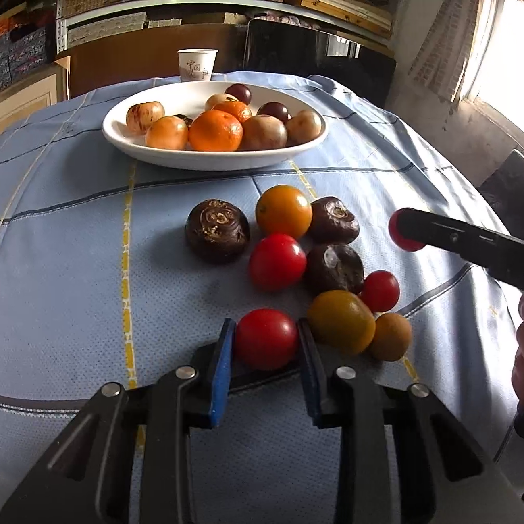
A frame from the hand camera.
<question>Which one is more distant from the lens: the white oval bowl or the white paper cup?</question>
<answer>the white paper cup</answer>
<question>What's the range from the camera to the red tomato in cm? Roughly is fine.</question>
<answer>about 10 centimetres</answer>
<question>Width across the red tomato, please. In cm, please. Roughly is fine.</question>
<answer>about 3 centimetres</answer>
